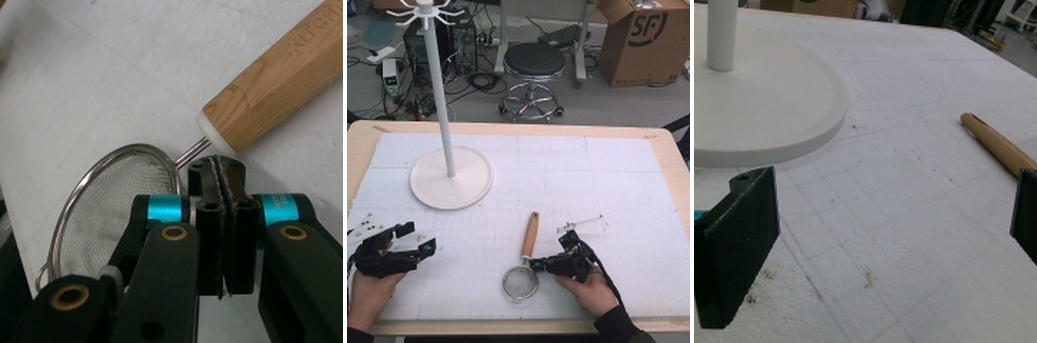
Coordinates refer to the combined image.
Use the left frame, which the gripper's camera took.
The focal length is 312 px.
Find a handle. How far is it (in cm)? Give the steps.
Position in the image: (313, 67)
Edge pixels: (290, 30), (331, 81)
Span in pixels = √((331 − 290)² + (81 − 30)²) = 65 px
Real span ≈ 2.1 cm
Depth = focal length × real span / span in pixels = 312 × 2.1 / 65 = 10.1 cm
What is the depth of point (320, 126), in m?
0.100
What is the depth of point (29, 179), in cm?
19.9
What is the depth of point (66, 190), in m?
0.170
